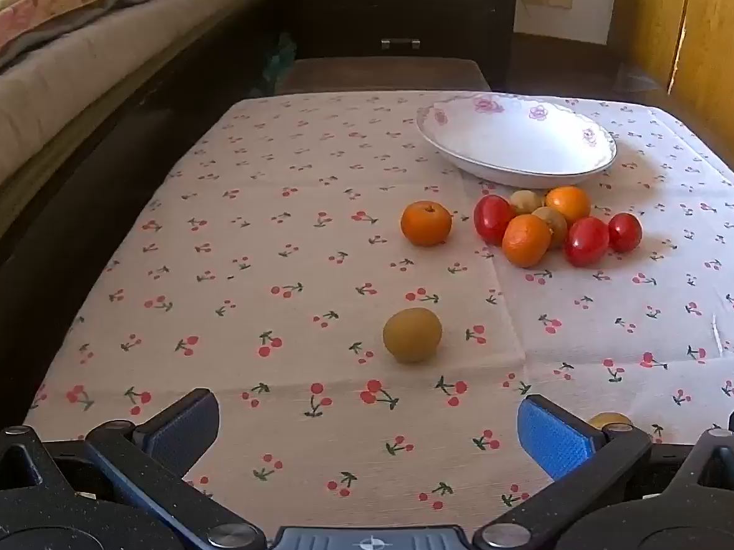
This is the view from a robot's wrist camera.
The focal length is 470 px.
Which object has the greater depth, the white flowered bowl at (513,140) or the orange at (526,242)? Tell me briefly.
The white flowered bowl is further.

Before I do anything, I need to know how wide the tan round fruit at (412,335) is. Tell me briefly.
Probably around 0.031 metres.

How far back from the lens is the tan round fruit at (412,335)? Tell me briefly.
Roughly 0.233 metres from the viewpoint.

